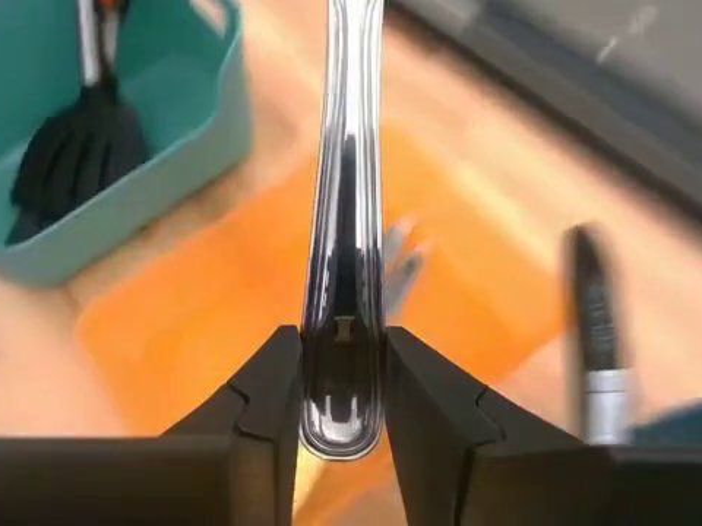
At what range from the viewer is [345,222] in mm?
99

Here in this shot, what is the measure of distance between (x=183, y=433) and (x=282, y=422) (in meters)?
0.01

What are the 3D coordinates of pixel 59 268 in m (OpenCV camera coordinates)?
(-0.219, 0.004, 0.335)

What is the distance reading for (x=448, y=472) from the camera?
0.227ft

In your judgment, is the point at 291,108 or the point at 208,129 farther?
the point at 291,108

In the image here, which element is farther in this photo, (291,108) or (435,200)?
(291,108)

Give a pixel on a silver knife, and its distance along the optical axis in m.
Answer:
(344, 219), 0.099 m

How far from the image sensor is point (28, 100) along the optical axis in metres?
0.39

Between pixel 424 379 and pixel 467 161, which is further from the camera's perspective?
pixel 467 161

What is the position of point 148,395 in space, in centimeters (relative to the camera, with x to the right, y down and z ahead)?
(-15.0, 9.8, 33.7)

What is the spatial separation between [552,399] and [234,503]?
0.33 meters

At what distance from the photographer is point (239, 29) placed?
0.33 meters

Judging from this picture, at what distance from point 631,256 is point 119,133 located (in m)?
0.42

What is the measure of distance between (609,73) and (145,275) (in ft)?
1.48

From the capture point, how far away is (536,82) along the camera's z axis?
45.6 cm

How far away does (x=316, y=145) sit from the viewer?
433 millimetres

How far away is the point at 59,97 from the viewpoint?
15.80 inches

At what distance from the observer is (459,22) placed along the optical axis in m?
0.49
